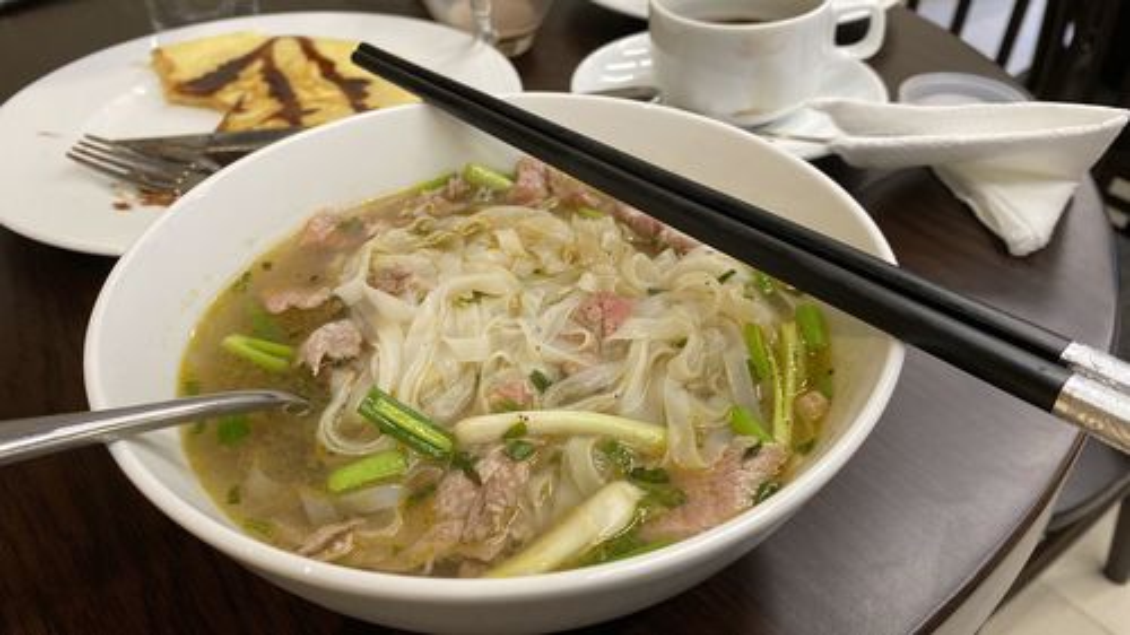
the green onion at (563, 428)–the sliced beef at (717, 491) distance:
5.1 centimeters.
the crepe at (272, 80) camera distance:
63.7 centimeters.
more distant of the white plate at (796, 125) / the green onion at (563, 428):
The white plate.
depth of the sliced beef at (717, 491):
39.7 centimeters.
